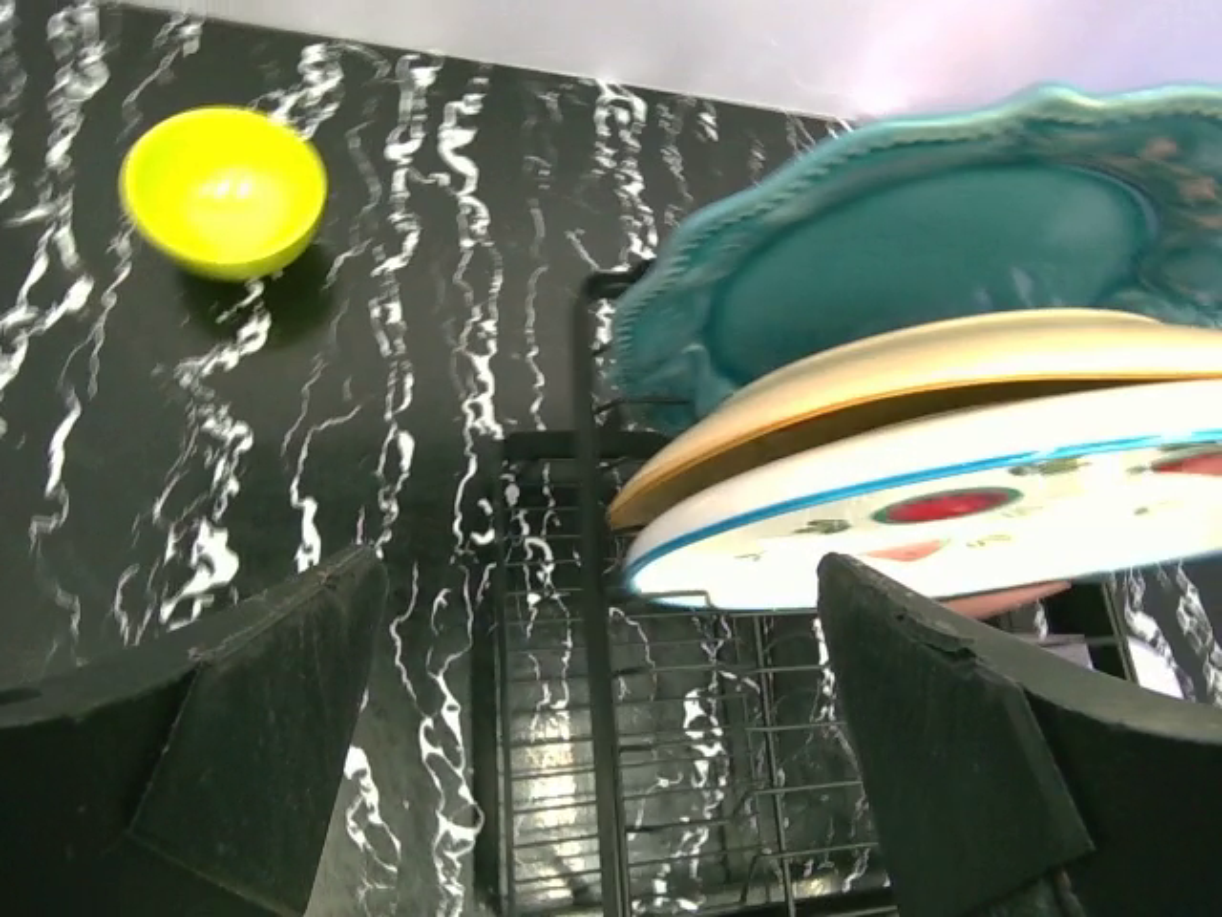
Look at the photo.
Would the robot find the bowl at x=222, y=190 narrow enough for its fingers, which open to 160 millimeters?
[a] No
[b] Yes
b
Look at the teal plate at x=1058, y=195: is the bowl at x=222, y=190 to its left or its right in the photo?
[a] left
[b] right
a
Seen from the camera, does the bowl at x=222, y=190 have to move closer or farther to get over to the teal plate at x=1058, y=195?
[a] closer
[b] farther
a
